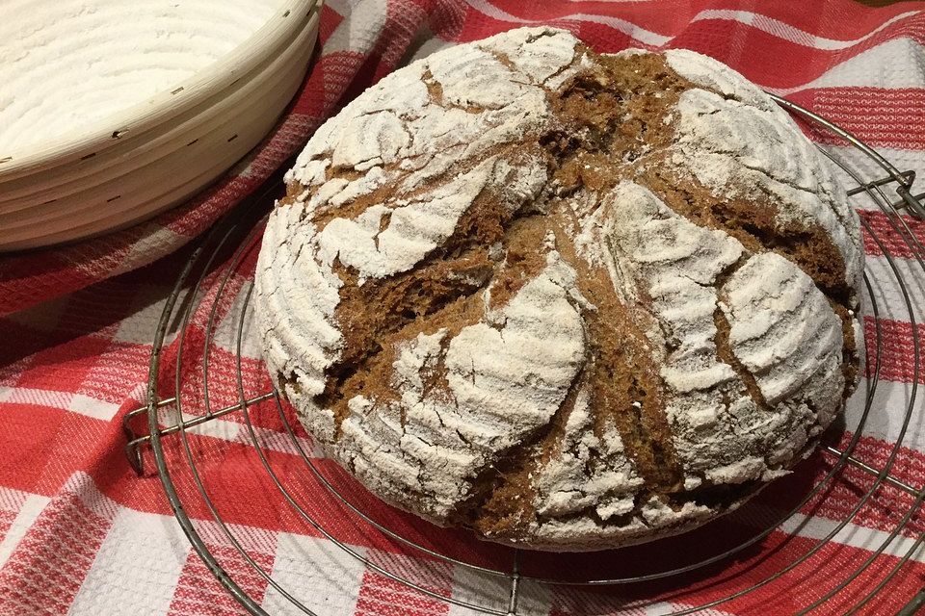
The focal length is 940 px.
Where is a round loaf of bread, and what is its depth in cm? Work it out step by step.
Position in the image: (564, 293)
Edges: (260, 278), (853, 302)
Size in the image = sqrt((853 - 260)**2 + (302 - 278)**2) = 593 px
Real size ~ 23.5 cm
Depth = focal length * real size / size in the image = 940 * 23.5 / 593 = 37.3 cm
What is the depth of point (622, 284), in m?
0.361
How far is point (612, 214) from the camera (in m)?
0.370
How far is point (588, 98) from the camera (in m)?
0.402
